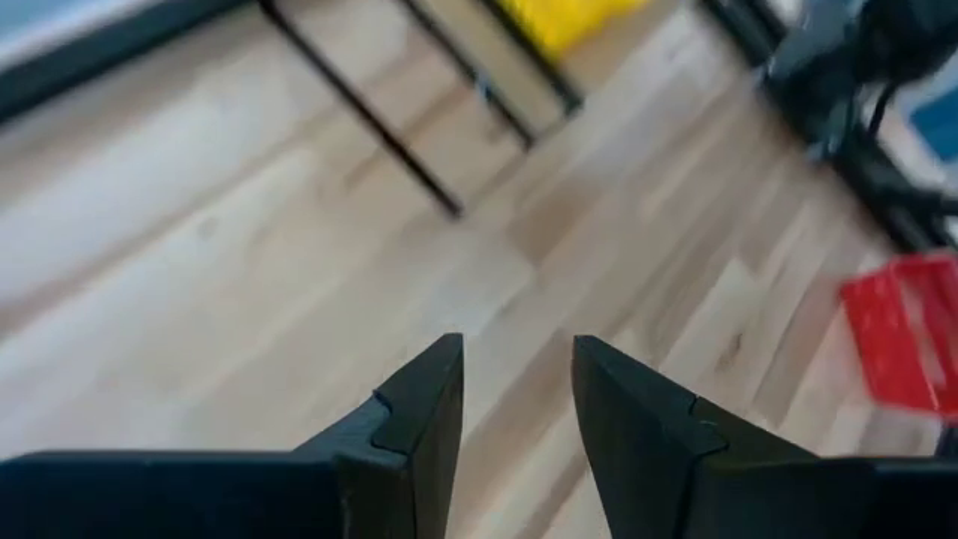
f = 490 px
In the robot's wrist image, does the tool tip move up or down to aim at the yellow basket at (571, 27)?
up

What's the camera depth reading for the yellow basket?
8.3 inches

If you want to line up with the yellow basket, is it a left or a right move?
right

